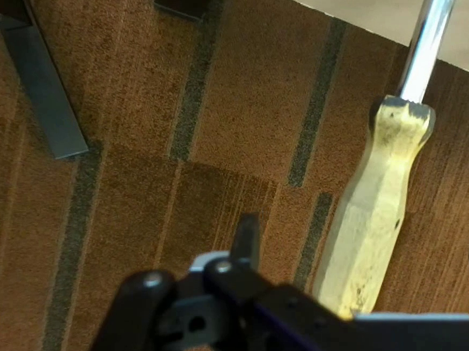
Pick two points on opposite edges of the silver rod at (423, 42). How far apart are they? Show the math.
Actual size ≈ 1.5 cm
Endpoints: (412, 39), (439, 47)
Size in the image = √((439 - 412)² + (47 - 39)²) = 28 px
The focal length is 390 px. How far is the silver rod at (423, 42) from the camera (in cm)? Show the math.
Depth = focal length · actual size / size in the image = 390 · 1.5 / 28 = 20.9 cm
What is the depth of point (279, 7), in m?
0.99
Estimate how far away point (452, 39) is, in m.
0.42
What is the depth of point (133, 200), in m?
0.99
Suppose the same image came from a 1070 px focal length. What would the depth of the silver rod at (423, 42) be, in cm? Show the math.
Depth = focal length · actual size / size in the image = 1070 · 1.5 / 28 = 57.3 cm
